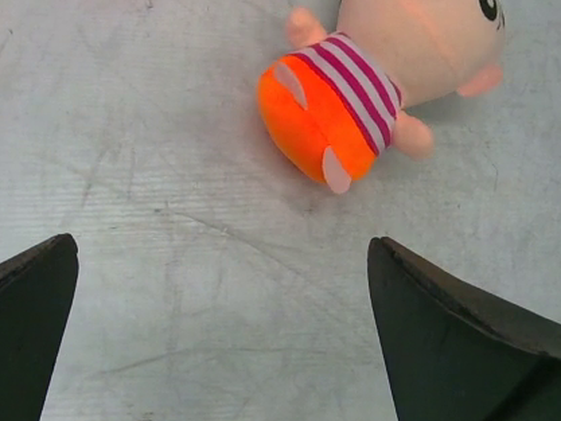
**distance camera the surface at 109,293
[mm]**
334 millimeters or so.

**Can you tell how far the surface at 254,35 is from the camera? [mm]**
373 millimeters from the camera.

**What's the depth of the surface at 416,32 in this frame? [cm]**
30.1 centimeters or so.

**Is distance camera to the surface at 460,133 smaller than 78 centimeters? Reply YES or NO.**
YES.

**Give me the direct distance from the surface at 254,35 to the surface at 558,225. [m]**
Roughly 0.262 meters in a straight line.

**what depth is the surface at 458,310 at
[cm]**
I'd estimate 9.4 centimeters.

